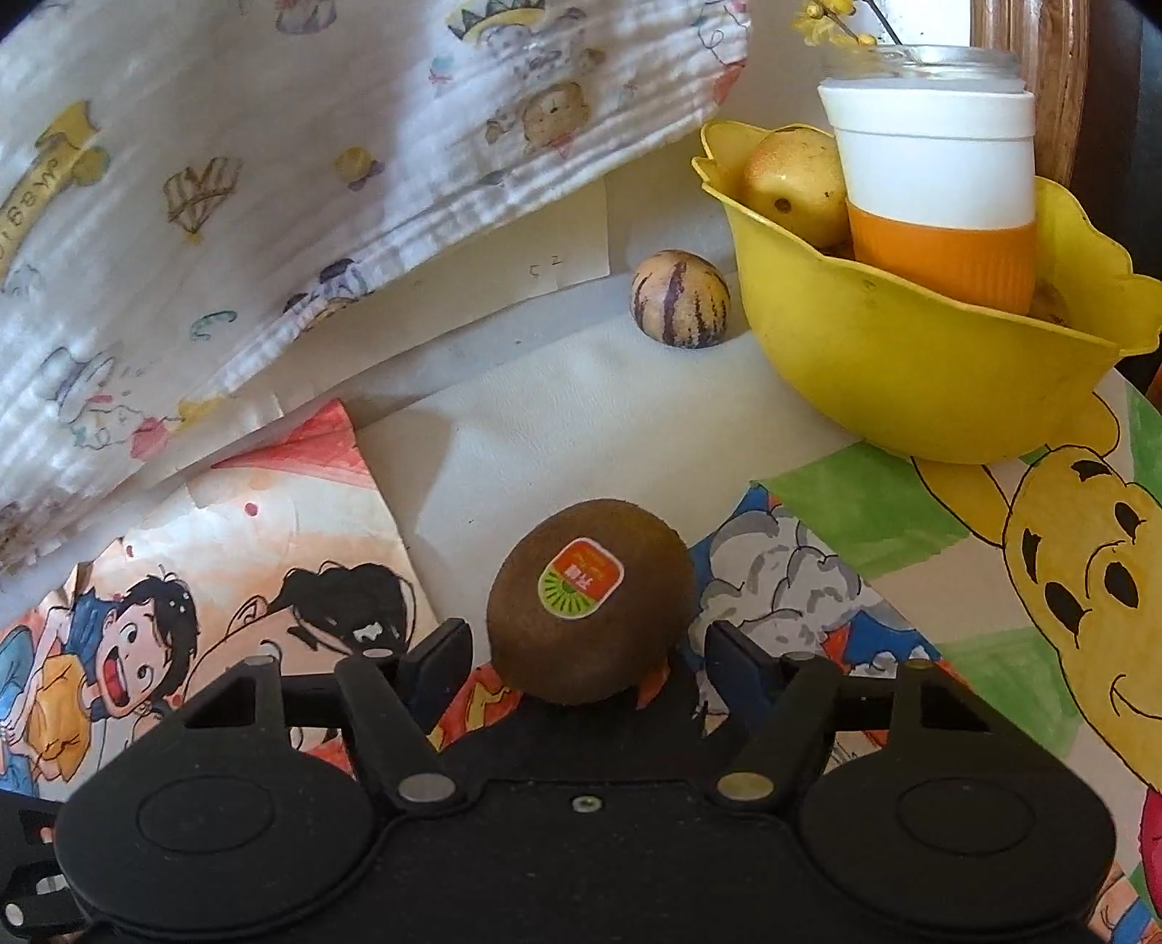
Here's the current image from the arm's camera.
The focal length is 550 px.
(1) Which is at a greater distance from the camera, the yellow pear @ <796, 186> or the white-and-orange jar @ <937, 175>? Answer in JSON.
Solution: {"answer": "yellow pear"}
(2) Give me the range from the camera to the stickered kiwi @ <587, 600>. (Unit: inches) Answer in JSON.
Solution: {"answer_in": 5.2}
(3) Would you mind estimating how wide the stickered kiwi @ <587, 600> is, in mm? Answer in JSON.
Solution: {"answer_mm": 62}
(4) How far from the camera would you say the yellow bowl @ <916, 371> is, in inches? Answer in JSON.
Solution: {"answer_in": 5.8}
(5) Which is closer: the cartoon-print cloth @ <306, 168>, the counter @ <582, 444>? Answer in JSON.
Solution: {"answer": "cartoon-print cloth"}
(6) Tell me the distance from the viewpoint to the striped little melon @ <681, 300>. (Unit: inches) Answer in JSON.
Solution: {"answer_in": 9.3}
